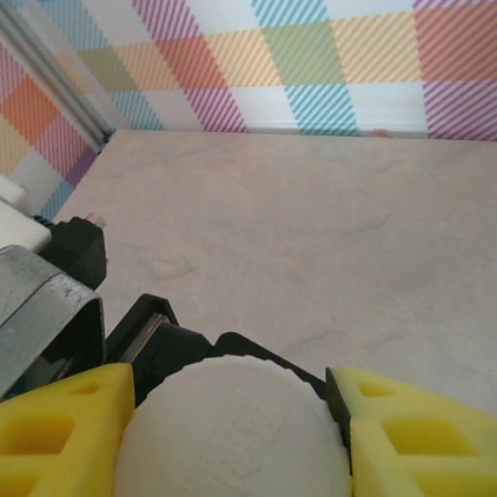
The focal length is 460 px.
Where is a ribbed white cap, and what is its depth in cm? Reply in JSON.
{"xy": [229, 426], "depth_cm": 7.7}
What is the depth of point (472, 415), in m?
0.071
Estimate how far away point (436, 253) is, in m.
0.471
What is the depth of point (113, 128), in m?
0.896
